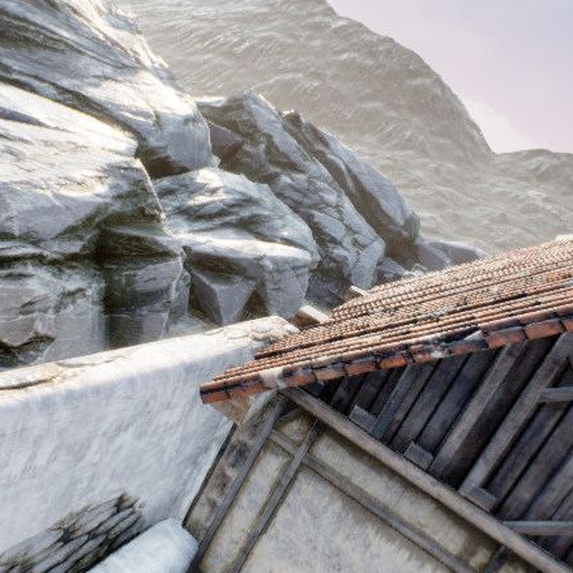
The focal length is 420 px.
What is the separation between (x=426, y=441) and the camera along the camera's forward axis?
128 inches

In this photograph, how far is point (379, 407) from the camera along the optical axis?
336 cm

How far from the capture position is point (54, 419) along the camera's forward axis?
2573 mm

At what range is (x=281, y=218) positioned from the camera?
51.3 ft

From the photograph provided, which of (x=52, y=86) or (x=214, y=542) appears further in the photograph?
(x=52, y=86)

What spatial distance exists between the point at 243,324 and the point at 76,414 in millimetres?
2046

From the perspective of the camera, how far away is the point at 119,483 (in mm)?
3541

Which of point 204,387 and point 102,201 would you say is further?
point 102,201

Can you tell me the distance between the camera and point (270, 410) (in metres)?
4.01

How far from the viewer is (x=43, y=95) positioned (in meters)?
11.5

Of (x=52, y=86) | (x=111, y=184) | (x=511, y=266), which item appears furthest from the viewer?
(x=52, y=86)

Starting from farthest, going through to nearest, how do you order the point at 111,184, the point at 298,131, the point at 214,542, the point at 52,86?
the point at 298,131
the point at 52,86
the point at 111,184
the point at 214,542

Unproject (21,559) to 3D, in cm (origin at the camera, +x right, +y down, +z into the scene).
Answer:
(-177, 183, 306)

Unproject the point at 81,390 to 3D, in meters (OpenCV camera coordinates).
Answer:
(-1.24, 0.63, 2.69)

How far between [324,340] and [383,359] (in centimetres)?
117

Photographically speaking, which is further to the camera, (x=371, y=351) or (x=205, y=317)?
(x=205, y=317)

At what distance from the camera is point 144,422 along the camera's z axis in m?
3.34

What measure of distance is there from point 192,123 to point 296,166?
21.2 feet

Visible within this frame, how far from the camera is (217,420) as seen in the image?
4.37 meters

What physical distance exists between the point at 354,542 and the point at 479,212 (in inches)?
3096

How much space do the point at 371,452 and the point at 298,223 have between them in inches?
514

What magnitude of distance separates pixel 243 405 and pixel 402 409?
1.25 metres

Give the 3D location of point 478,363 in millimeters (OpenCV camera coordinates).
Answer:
(1440, 570, 3049)
